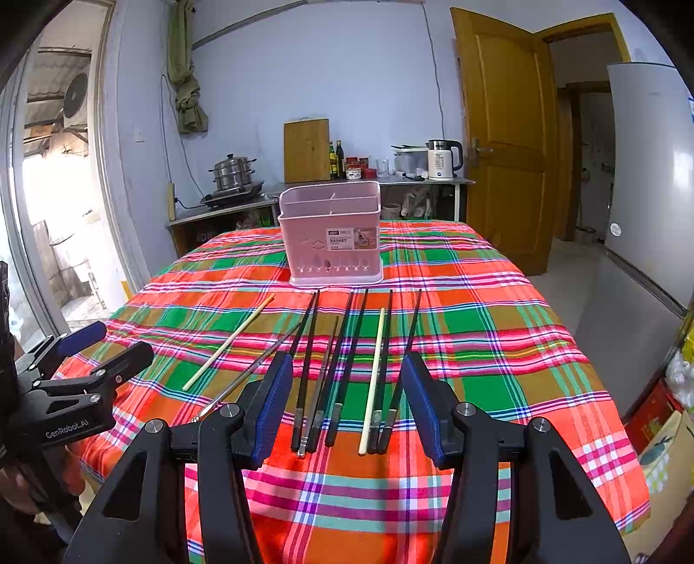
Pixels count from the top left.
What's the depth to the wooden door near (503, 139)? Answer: 125.2 centimetres.
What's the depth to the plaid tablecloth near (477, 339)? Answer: 25.9 centimetres.
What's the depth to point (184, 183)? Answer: 146.1 centimetres.
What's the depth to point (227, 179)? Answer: 139.4 centimetres.
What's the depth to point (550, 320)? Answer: 25.6 centimetres.
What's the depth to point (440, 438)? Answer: 6.6 centimetres.
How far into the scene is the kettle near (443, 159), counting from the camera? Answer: 125.7 centimetres.
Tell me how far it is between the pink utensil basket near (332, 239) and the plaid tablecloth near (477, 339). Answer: 23.1 centimetres.
